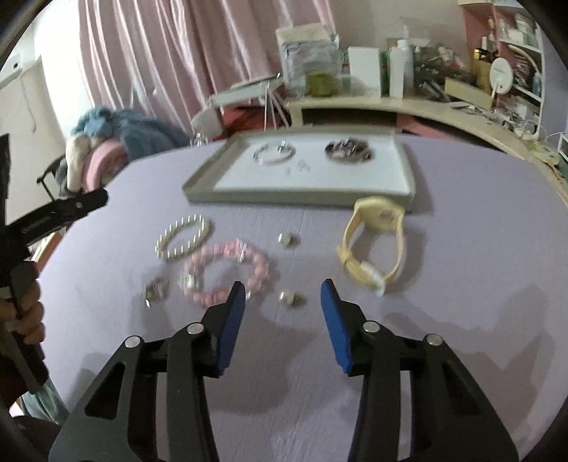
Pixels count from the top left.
- Can you tell if the point at x=425, y=304 is closer to the camera than the point at x=382, y=254? Answer yes or no.
- yes
- What's the spatial distance between the point at x=382, y=254 and the point at x=318, y=52? No need to be exact. Answer in a sentence.
- The estimated distance from the point at x=318, y=52 to the point at x=382, y=254 is 730 millimeters.
- How far back from the lens is the point at x=337, y=119? No need to be exact. Answer in a sentence.
- The point at x=337, y=119 appears at a camera distance of 674 millimeters.
- how far apart the point at x=337, y=119 and the point at x=425, y=304
No need to be exact. Answer in a sentence.
- The direct distance between the point at x=337, y=119 and the point at x=425, y=304 works out to 698 millimeters.
- Which one is more in the foreground, the point at x=403, y=290 or the point at x=401, y=77? Answer in a sentence.
- Looking at the point at x=403, y=290 and the point at x=401, y=77, the camera sits closer to the point at x=403, y=290.
- The point at x=403, y=290 from the point at x=401, y=77, distance? No need to be exact. Answer in a sentence.
- Taking depth into account, the point at x=403, y=290 and the point at x=401, y=77 are 751 millimeters apart.
